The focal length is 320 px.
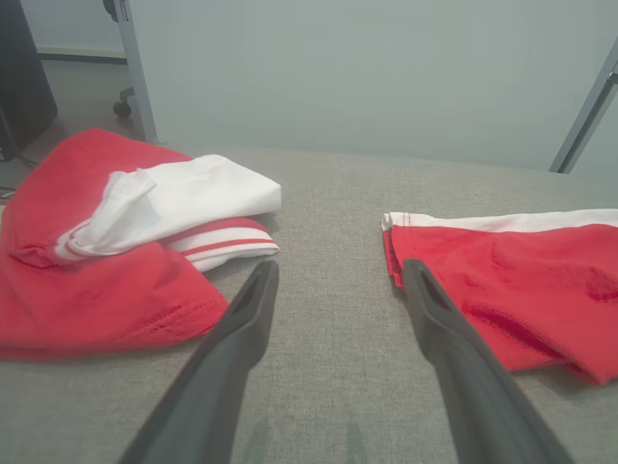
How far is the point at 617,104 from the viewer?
2.141ft

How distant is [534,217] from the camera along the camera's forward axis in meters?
0.272

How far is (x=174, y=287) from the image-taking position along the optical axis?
0.611 feet

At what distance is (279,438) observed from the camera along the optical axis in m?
0.155

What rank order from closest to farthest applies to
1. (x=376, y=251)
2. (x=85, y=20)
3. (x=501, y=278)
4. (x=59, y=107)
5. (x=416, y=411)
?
(x=416, y=411) → (x=501, y=278) → (x=376, y=251) → (x=59, y=107) → (x=85, y=20)

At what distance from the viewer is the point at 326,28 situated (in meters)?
0.609

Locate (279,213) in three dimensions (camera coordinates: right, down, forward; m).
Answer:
(-0.026, -0.017, 0.299)

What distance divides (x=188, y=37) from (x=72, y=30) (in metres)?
2.623

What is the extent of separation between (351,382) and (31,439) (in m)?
0.160

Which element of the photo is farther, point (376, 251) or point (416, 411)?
point (376, 251)

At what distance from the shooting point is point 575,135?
0.703 metres

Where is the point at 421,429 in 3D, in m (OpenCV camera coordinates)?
(0.059, 0.104, 0.156)

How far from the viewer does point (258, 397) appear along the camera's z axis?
0.169m

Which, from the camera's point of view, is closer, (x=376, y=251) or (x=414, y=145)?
(x=376, y=251)

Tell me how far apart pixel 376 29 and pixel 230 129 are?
36.6cm

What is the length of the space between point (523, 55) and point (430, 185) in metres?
0.496

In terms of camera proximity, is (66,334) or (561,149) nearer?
(66,334)

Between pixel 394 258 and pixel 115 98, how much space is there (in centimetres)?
213.4

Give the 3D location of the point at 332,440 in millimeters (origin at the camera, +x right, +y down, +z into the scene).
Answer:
(12, 105, 153)

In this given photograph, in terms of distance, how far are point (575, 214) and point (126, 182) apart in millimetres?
361

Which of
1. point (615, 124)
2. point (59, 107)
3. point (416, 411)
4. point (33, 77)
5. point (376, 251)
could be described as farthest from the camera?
point (59, 107)

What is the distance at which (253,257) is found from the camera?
24.8cm

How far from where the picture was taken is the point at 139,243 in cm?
19.4
